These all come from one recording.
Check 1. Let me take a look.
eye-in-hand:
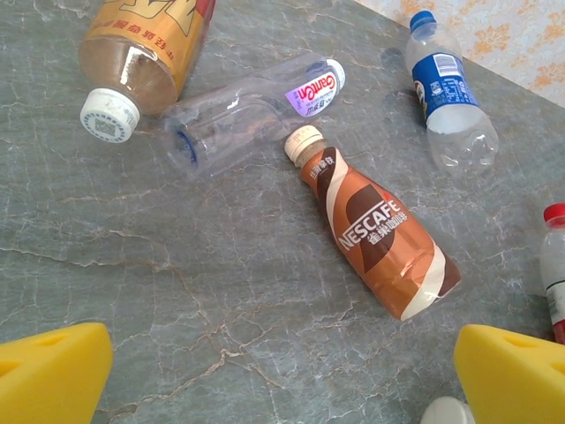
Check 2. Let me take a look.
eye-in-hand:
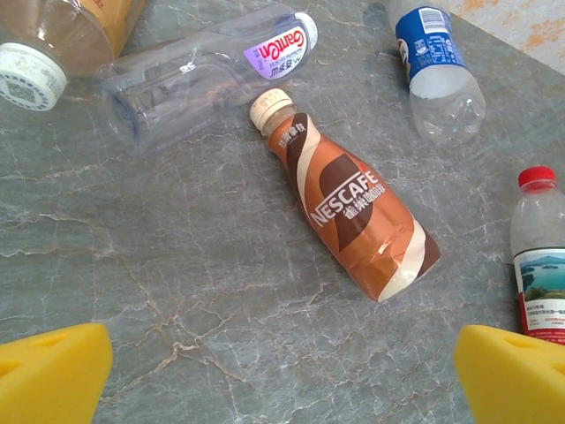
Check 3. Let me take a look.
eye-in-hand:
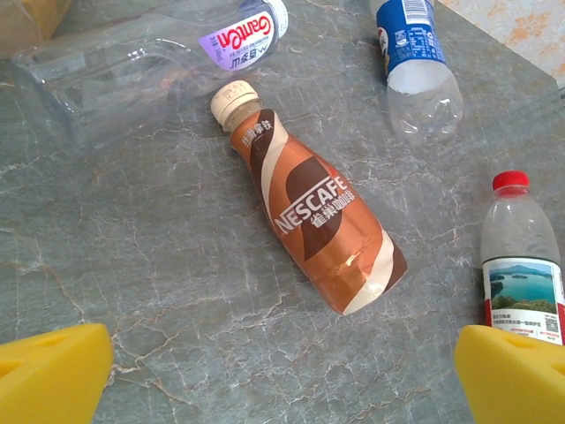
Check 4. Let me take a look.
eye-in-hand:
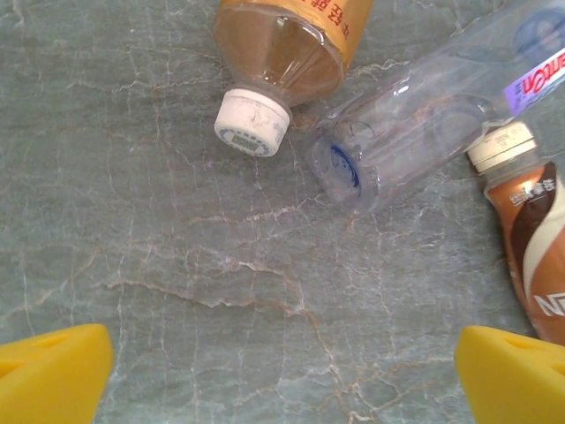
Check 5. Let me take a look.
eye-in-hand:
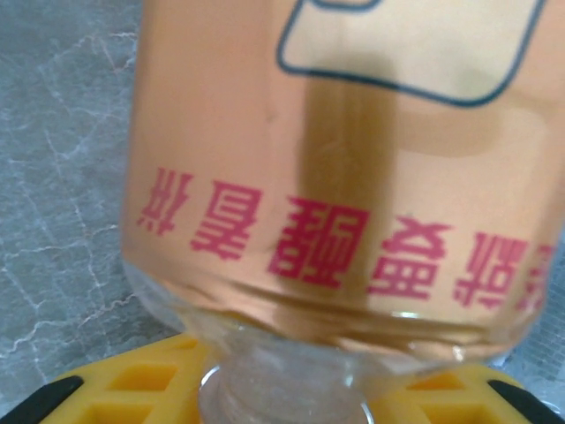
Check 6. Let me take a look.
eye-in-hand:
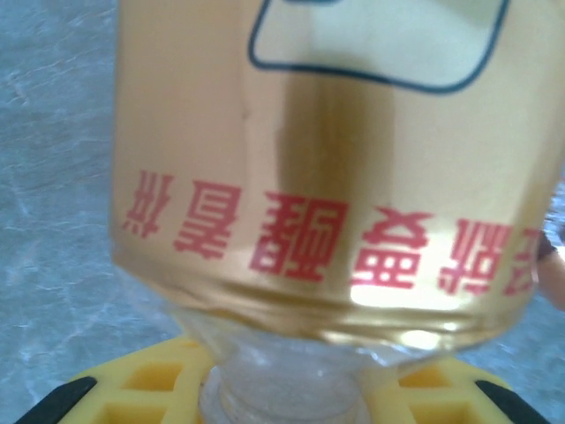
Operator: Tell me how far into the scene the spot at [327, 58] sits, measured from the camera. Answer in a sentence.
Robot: The camera sees the spot at [327, 58] at a depth of 4.7 centimetres.
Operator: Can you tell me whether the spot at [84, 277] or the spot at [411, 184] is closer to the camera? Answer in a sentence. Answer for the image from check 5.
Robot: Looking at the spot at [84, 277] and the spot at [411, 184], the camera sits closer to the spot at [411, 184].
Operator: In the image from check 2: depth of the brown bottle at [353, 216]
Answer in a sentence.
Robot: The brown bottle at [353, 216] sits 21.8 centimetres from the camera.
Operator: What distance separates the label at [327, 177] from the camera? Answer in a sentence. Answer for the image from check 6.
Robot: The label at [327, 177] has a depth from the camera of 4.9 centimetres.
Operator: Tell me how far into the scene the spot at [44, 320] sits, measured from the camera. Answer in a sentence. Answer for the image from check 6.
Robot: The spot at [44, 320] has a depth from the camera of 17.9 centimetres.
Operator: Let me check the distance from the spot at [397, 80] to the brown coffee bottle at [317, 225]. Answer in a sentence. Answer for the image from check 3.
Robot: Measured in 3D, the distance from the spot at [397, 80] to the brown coffee bottle at [317, 225] is 20.2 centimetres.
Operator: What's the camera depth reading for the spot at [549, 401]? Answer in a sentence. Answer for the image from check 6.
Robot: In camera coordinates, the spot at [549, 401] has a depth of 23.9 centimetres.
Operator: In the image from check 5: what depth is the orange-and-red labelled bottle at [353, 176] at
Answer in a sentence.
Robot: The z-distance from the camera to the orange-and-red labelled bottle at [353, 176] is 5.1 centimetres.
